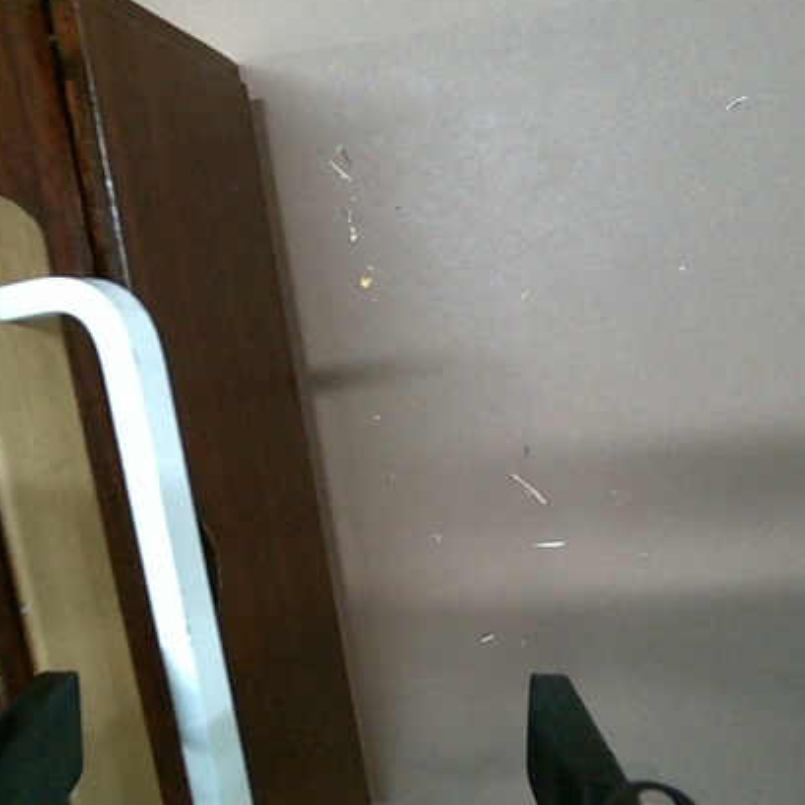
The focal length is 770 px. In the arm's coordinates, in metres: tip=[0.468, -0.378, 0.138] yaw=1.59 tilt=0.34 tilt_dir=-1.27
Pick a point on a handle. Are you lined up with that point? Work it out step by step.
Handle: at (119, 325)
Going straight down, the gripper lands at: (445, 498)
Gap right in the picture: about -0.033 m
Gap up in the picture: about 0.080 m
Picture right, in the arm's axes = (cos(yaw), sin(yaw)) = (cos(1.59), sin(1.59)) = (-0.019, 1.000)
Picture up, in the arm's axes = (-sin(yaw), cos(yaw)) = (-1.000, -0.019)
Move = gap right * picture right + gap up * picture up = -0.033 * (-0.019, 1.000) + 0.080 * (-1.000, -0.019) = (-0.079, -0.035) m
New position = tip + move = (0.468, -0.378) + (-0.079, -0.035) = (0.389, -0.413) m
Distance to move = sqrt((-0.079)^2 + (-0.035)^2) = 0.086 m
Lined up (within 0.02 m)? 0.086 >= 0.02, so no
